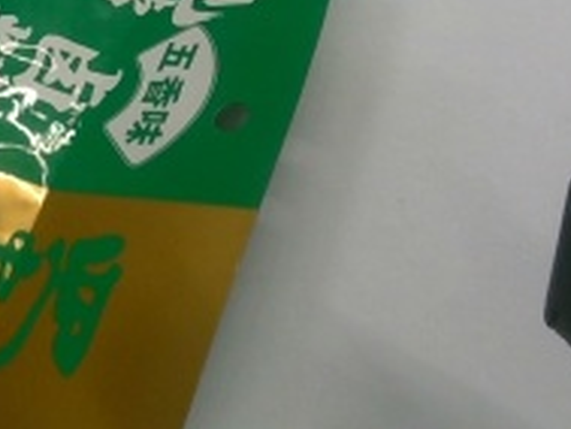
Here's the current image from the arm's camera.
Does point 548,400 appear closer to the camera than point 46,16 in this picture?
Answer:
Yes
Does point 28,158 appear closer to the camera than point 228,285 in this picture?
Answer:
No
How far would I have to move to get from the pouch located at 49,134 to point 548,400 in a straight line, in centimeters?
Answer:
12.1 centimetres
